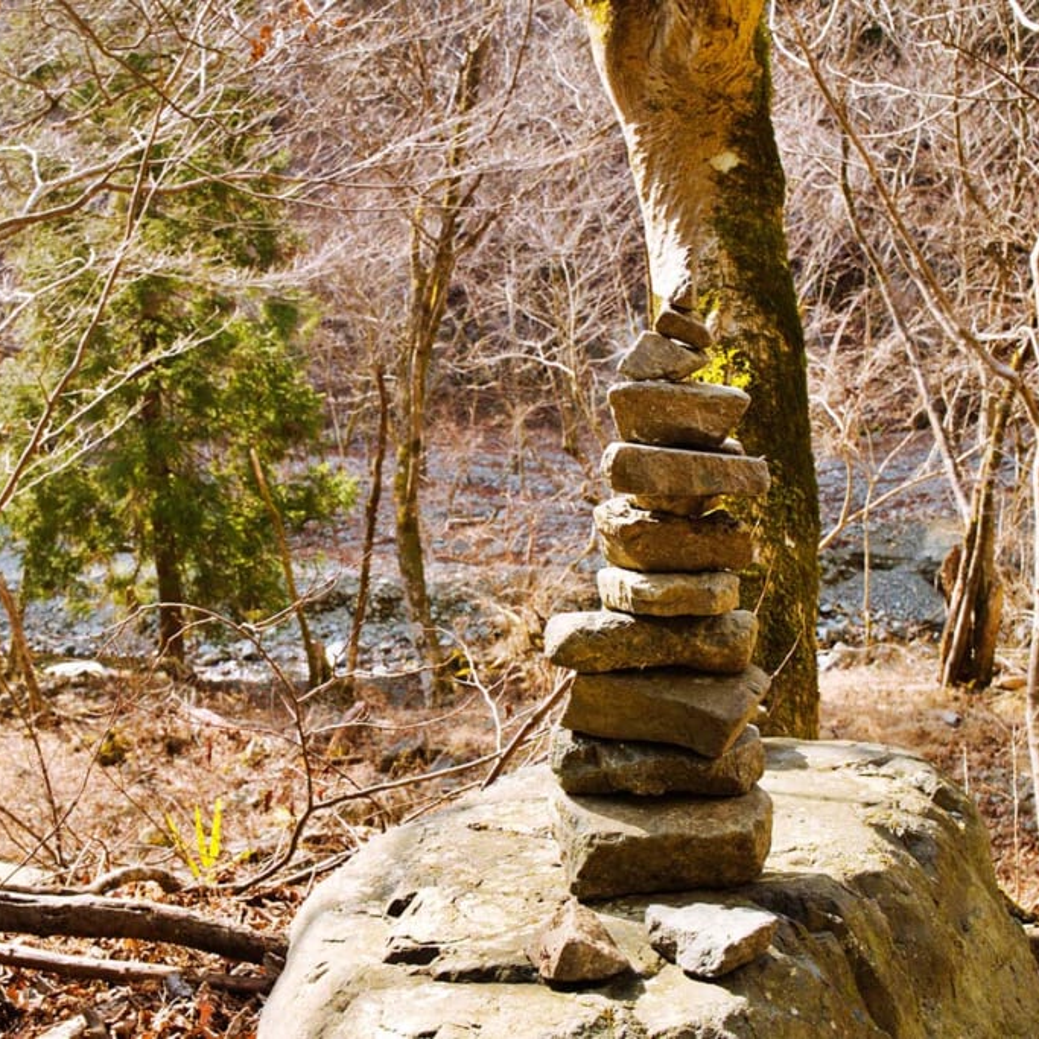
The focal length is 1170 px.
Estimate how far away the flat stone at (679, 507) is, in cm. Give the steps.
Endpoints: (628, 502), (720, 503)
True span ≈ 21.3 cm
Span in the image = √((720 − 628)² + (503 − 502)²) = 92 px
Distance = focal length × true span ÷ span in the image = 1170 × 21.3 ÷ 92 = 270.9 cm
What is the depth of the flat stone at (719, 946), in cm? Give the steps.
Endpoints: (645, 927), (775, 936)
True span ≈ 25.8 cm
Span in the image = √((775 − 645)² + (936 − 927)²) = 130 px
Distance = focal length × true span ÷ span in the image = 1170 × 25.8 ÷ 130 = 232.2 cm
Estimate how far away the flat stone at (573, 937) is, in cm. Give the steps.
Endpoints: (565, 901), (619, 977)
True span ≈ 18.0 cm
Span in the image = √((619 − 565)² + (977 − 901)²) = 93 px
Distance = focal length × true span ÷ span in the image = 1170 × 18.0 ÷ 93 = 226.5 cm
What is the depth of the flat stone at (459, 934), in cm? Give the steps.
Endpoints: (390, 928), (534, 946)
True span ≈ 30.5 cm
Span in the image = √((534 − 390)² + (946 − 928)²) = 145 px
Distance = focal length × true span ÷ span in the image = 1170 × 30.5 ÷ 145 = 246.1 cm
